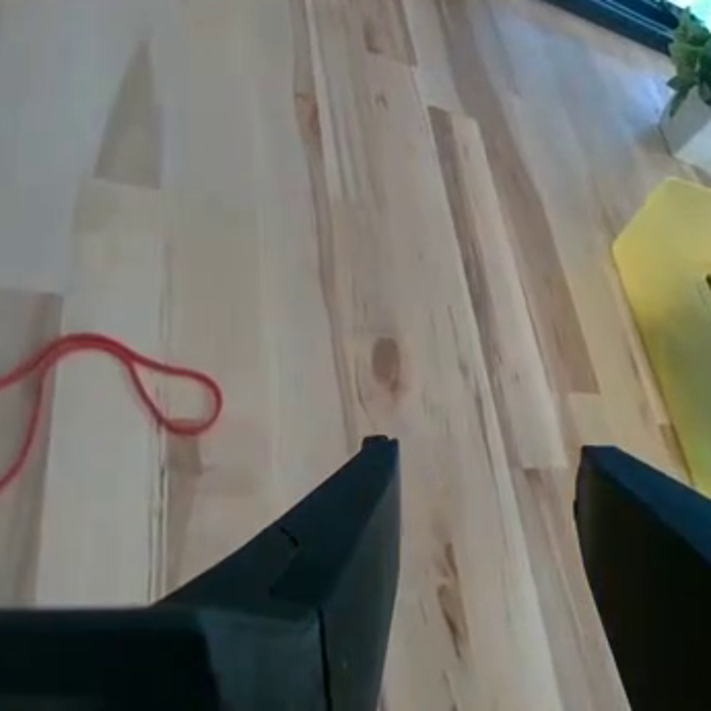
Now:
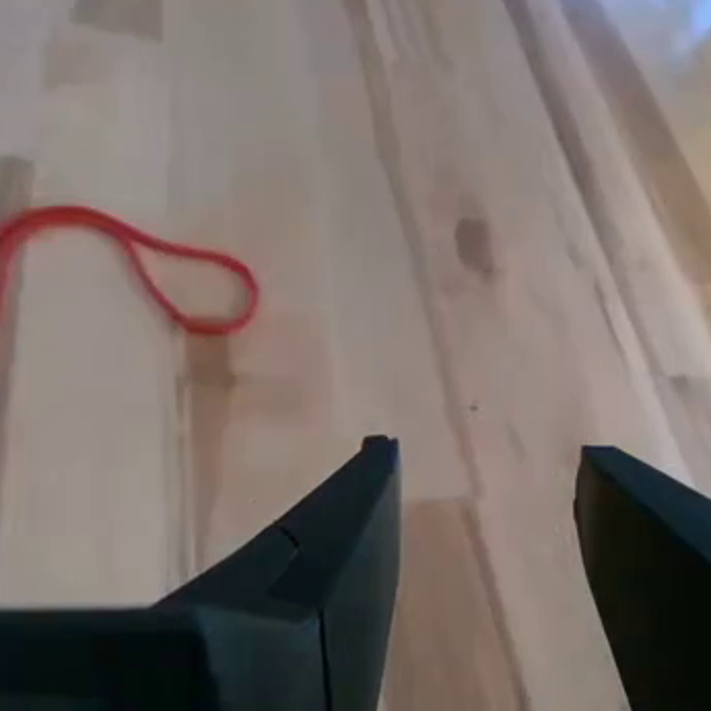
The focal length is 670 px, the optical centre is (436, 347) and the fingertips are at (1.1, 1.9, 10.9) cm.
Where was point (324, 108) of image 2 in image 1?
[281, 245]
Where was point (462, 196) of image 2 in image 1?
[381, 319]
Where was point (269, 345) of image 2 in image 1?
[227, 443]
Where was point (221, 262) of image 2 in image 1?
[196, 378]
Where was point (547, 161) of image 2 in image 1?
[452, 284]
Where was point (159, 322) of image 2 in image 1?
[149, 424]
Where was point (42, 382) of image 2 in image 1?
[67, 468]
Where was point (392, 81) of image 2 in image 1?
[336, 220]
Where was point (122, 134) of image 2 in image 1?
[128, 273]
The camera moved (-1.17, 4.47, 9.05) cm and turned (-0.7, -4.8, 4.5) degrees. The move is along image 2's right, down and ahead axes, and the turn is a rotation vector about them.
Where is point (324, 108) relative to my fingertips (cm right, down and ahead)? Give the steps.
Same point in image 1: (281, 245)
Lens distortion: small
Corrected for the turn = (281, 245) rotated by (0.7, 4.8, -4.5) degrees = (331, 248)
Disparity in y = 248 - 108 = 140 px
Pixels from centre = 248 - 347 = -99 px
Depth = (focal length * move down - pixels from centre * move ahead) / disparity = (670 * 4.47 - (-99) * 9.05) / 140 = (2994.9 - (-895.95)) / 140 = 3890.85 / 140 = 27.8 cm
Right of the camera = (x - centre x) * depth / focal length = (324 - 436) * 27.8 / 670 = -4.6 cm
Down from the camera = (y - centre y) * depth / focal length = (108 - 347) * 27.8 / 670 = -9.9 cm
Offset = (right, down, depth) - fingertips = (-4.6, -9.9, 27.8) - (1.1, 1.9, 10.9) = (-5.7, -11.8, 16.9) cm
Between the fingers? no
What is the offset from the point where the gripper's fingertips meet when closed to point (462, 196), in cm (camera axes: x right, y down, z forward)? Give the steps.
Same point in image 1: (381, 319)
Lens distortion: small
Corrected for the turn = (381, 319) rotated by (0.7, 4.8, -4.5) degrees = (435, 313)
Disparity in y = 313 - 196 = 117 px
Pixels from centre = 313 - 347 = -34 px
Depth = (focal length * move down - pixels from centre * move ahead) / disparity = (670 * 4.47 - (-34) * 9.05) / 117 = (2994.9 - (-307.7)) / 117 = 3302.6 / 117 = 28.2 cm
Right of the camera = (x - centre x) * depth / focal length = (462 - 436) * 28.2 / 670 = 1.1 cm
Down from the camera = (y - centre y) * depth / focal length = (196 - 347) * 28.2 / 670 = -6.4 cm
Offset = (right, down, depth) - fingertips = (1.1, -6.4, 28.2) - (1.1, 1.9, 10.9) = (0.0, -8.3, 17.3) cm
Between the fingers? no
